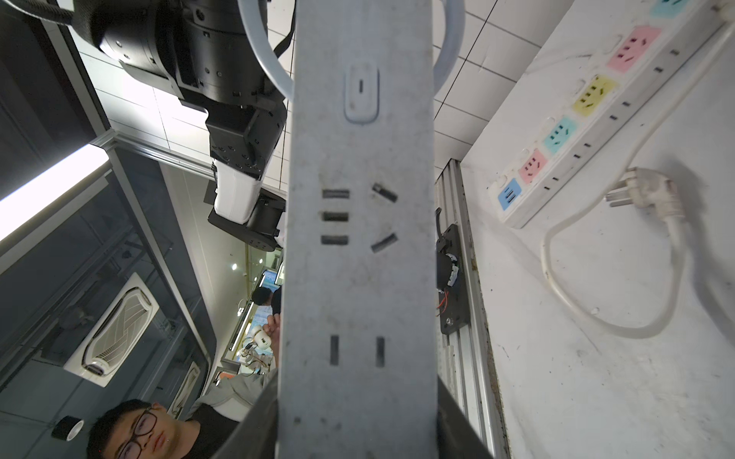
How distant is the point at (229, 73) from the point at (598, 184) in centimetres?
=> 36.7 cm
How distant is the point at (503, 33) from the point at (316, 104) in centimetres?
=> 56.6 cm
How distant is the point at (562, 76) from the point at (393, 45) in centimetres?
=> 43.6 cm
What's the camera's distance to the point at (316, 104) in centimetres?
=> 7.7 cm
What distance separates the point at (562, 76) from the camera in centimetres?
=> 36.9 cm
Estimate the distance between the camera and the point at (611, 238). Answer in centimetres.
=> 24.3 cm
Does the point at (393, 45) lie farther from the camera than the point at (503, 33)?
=> nope
Along the viewing direction, how far away is the point at (229, 73) in centimetres?
=> 19.7 cm
